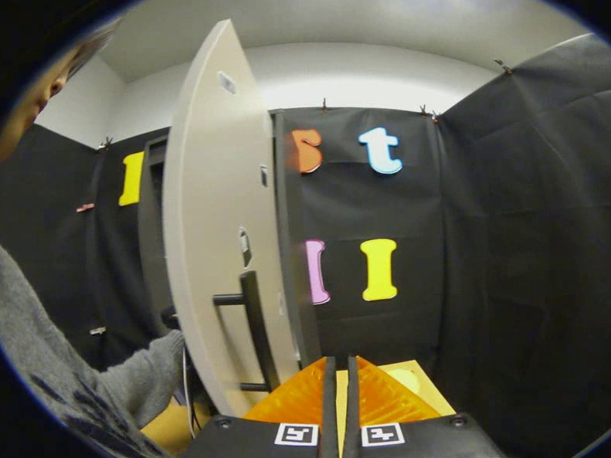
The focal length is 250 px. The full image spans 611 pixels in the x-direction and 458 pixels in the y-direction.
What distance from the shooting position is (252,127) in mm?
338

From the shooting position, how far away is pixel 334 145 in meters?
1.063

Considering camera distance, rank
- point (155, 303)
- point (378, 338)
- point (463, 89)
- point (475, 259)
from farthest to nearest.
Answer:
1. point (463, 89)
2. point (378, 338)
3. point (475, 259)
4. point (155, 303)

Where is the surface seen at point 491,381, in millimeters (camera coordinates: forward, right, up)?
(578, 701, -676)

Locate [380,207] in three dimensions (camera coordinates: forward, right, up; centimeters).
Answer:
(102.3, 31.9, 10.9)

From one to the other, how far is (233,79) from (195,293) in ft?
0.841

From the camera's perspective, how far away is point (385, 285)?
981mm

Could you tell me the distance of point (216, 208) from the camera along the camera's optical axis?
20.2cm

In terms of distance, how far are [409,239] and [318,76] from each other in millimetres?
1110

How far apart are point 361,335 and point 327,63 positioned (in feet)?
5.424

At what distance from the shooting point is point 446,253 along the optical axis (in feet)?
3.191

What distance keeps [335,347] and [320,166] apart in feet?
2.973

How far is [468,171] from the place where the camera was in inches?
33.76

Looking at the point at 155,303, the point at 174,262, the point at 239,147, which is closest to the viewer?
the point at 174,262

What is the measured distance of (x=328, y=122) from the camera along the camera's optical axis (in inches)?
42.53

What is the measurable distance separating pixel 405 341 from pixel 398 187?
0.801m

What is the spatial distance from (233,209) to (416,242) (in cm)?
93.7

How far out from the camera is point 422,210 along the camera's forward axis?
1.014 metres

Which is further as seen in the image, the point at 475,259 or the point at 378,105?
the point at 378,105

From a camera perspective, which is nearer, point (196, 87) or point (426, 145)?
point (196, 87)

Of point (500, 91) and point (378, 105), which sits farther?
point (378, 105)

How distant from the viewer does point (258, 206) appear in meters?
0.356

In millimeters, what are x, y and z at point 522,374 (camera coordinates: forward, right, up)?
(448, 716, -557)
